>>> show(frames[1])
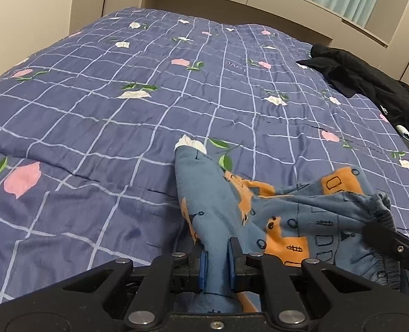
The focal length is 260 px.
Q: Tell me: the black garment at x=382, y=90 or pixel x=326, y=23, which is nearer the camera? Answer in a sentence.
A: The black garment at x=382, y=90 is nearer.
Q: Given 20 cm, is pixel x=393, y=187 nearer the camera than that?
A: No.
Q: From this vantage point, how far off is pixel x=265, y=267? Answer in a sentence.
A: The camera is 8.9 cm from pixel x=265, y=267.
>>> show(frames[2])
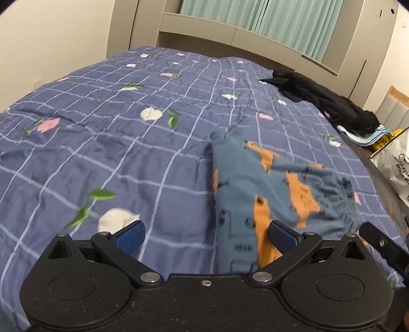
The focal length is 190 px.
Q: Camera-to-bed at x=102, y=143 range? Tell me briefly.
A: Around 24.7 cm.
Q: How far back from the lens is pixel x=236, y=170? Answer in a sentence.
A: The depth is 20.2 cm.
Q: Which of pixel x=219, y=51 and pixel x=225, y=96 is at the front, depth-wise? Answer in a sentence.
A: That would be pixel x=225, y=96.
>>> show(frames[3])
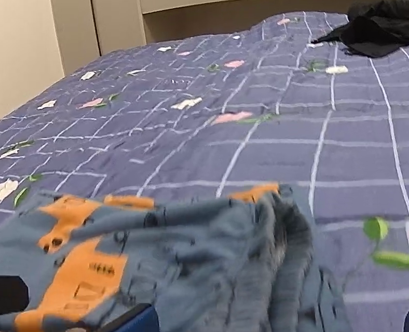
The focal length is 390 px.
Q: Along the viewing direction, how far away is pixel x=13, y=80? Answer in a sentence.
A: I'd estimate 172.2 cm.
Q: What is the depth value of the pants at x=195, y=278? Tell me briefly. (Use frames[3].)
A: Roughly 16.7 cm.
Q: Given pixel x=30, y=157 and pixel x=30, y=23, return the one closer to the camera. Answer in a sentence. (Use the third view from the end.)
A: Pixel x=30, y=157 is nearer.
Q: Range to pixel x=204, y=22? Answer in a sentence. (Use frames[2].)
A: The camera is 130.8 cm from pixel x=204, y=22.
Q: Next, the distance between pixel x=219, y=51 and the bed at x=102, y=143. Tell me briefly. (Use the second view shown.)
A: Close to 177.3 cm.
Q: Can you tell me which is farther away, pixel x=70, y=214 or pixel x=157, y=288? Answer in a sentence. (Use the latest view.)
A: I'd go with pixel x=70, y=214.
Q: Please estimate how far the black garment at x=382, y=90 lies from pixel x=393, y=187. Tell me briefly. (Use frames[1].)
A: Roughly 67.7 cm.
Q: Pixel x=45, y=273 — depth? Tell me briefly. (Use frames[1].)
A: Around 15.2 cm.
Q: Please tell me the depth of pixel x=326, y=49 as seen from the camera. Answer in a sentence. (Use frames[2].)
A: The camera is 159.7 cm from pixel x=326, y=49.
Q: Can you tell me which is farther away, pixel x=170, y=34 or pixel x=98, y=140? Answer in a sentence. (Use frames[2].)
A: Pixel x=170, y=34 is further.
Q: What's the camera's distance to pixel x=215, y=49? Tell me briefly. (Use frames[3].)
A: Maybe 101.9 cm.
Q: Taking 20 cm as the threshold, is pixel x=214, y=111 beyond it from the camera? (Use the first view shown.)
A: Yes.
